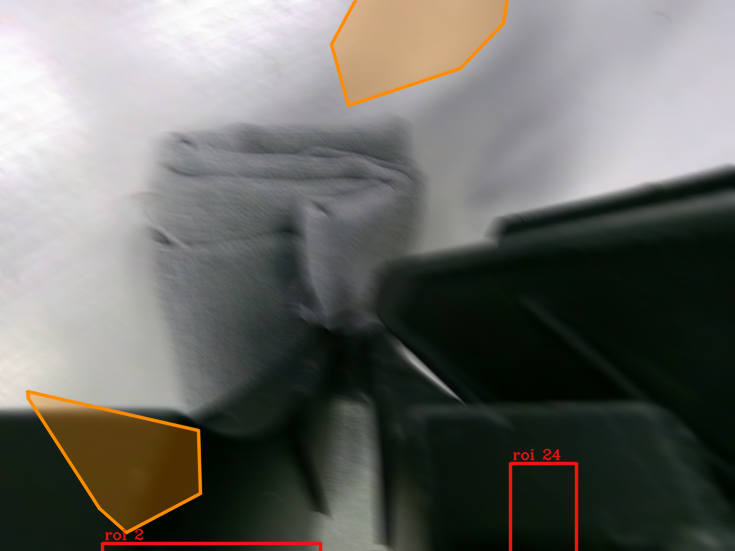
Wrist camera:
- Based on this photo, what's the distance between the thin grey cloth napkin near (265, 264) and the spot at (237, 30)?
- 6.2 cm
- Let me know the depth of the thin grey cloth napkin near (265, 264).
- 12.8 cm
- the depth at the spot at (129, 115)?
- 11.1 cm
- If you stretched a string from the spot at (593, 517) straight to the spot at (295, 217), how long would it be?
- 10.9 cm
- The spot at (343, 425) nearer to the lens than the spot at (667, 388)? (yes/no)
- no
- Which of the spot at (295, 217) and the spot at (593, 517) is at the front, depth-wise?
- the spot at (593, 517)
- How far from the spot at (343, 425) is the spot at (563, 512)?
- 13.4 cm
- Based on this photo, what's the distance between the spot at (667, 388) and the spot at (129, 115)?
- 12.6 cm
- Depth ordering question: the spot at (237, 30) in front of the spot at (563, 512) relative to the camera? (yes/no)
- no
